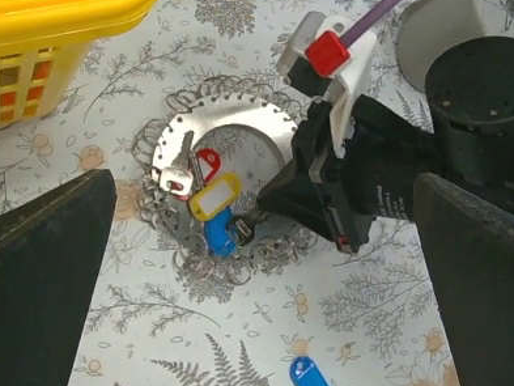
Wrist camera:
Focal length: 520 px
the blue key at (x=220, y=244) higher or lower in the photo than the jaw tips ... lower
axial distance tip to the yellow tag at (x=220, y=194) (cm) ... 13.1
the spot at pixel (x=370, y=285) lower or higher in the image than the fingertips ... lower
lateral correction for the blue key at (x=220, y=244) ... left
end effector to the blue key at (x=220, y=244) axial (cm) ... 9.8
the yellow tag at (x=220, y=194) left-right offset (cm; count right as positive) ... -3.6
